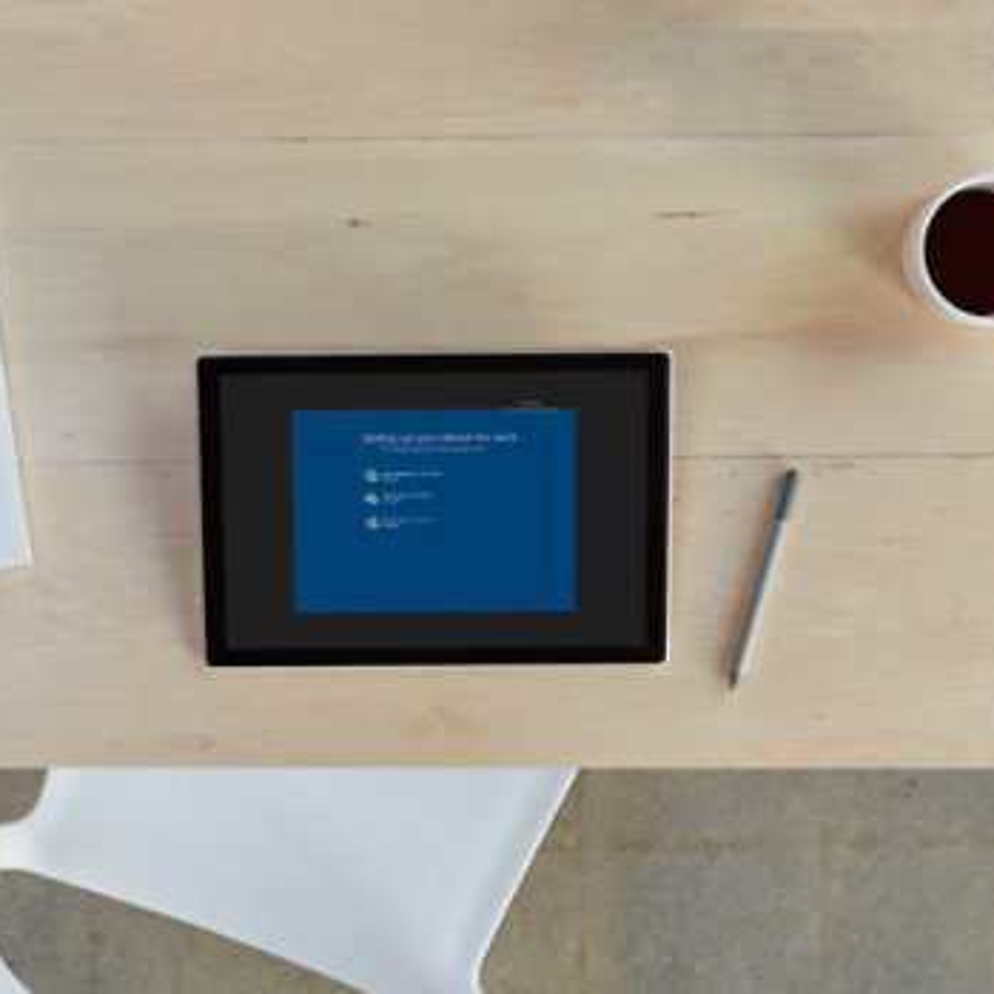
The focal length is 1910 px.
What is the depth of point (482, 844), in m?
1.414
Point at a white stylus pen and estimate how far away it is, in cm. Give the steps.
Location: (764, 579)
Opposite edges: (730, 690), (796, 471)
Span in the image = √((796 − 730)² + (690 − 471)²) = 229 px
Actual span ≈ 14.5 cm
Depth = focal length × actual span ÷ span in the image = 1910 × 14.5 ÷ 229 = 120.9 cm
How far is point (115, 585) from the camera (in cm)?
122.9
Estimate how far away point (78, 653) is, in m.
1.231
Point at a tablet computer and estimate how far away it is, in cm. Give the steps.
Location: (434, 508)
Opposite edges: (206, 514), (667, 502)
Span in the image = √((667 − 206)² + (514 − 502)²) = 461 px
Actual span ≈ 28.7 cm
Depth = focal length × actual span ÷ span in the image = 1910 × 28.7 ÷ 461 = 118.9 cm
